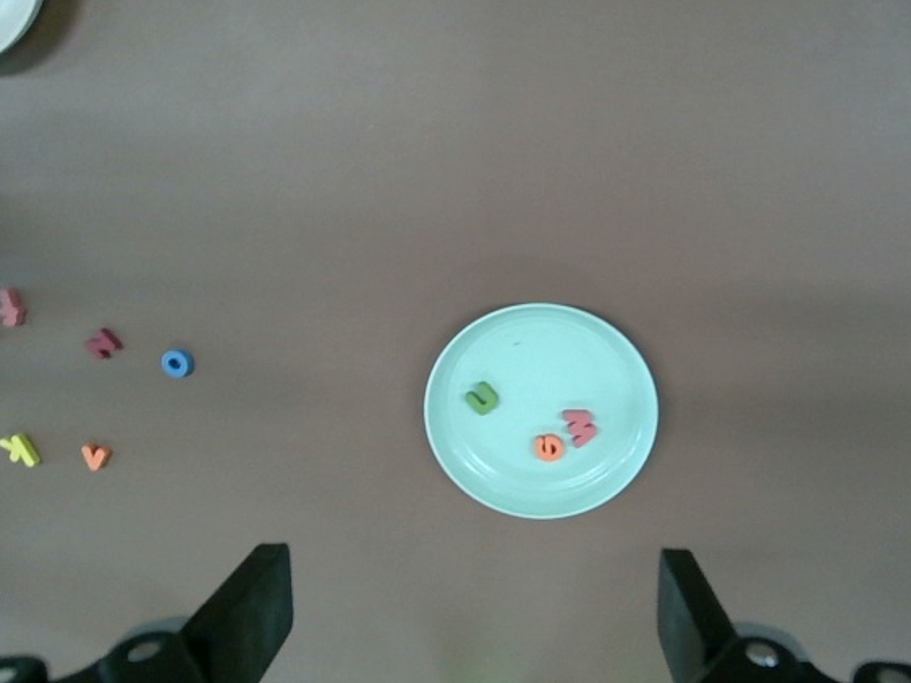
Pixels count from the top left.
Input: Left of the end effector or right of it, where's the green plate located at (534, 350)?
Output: Easy: right.
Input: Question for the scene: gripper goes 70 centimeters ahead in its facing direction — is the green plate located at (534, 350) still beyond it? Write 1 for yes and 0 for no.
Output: 0
